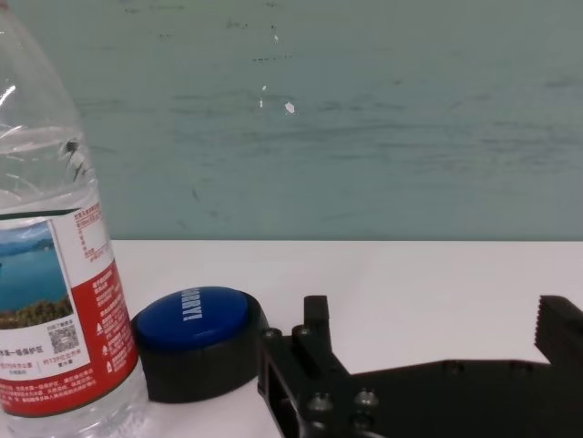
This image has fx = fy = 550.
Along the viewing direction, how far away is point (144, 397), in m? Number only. 0.274
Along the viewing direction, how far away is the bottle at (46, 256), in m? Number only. 0.220
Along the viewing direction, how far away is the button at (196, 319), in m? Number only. 0.307
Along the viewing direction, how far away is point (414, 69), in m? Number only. 0.439
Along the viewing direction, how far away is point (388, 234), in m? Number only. 0.494
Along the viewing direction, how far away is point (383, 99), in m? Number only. 0.454
